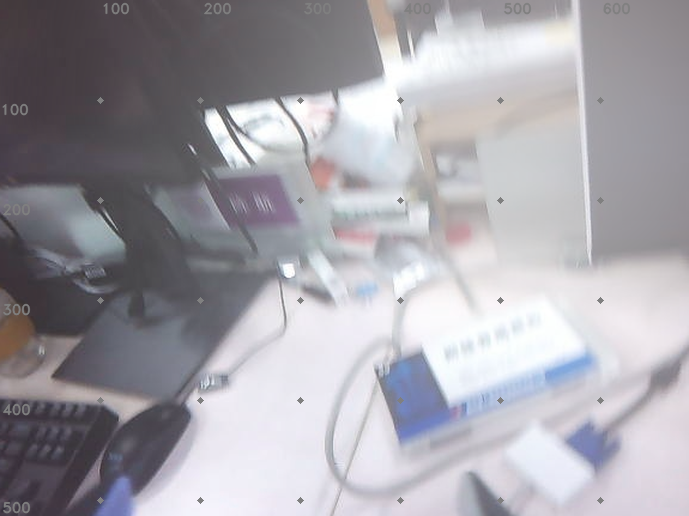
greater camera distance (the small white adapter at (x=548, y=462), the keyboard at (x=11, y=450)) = keyboard
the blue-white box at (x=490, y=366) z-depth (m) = 0.51
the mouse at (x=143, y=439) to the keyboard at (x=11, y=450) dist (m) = 0.17
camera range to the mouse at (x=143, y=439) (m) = 0.56
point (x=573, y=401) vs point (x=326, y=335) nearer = point (x=573, y=401)
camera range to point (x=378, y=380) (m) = 0.54
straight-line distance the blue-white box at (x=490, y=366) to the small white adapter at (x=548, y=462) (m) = 0.10
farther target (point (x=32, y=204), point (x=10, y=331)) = point (x=32, y=204)
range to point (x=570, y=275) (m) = 0.59
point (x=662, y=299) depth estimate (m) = 0.53
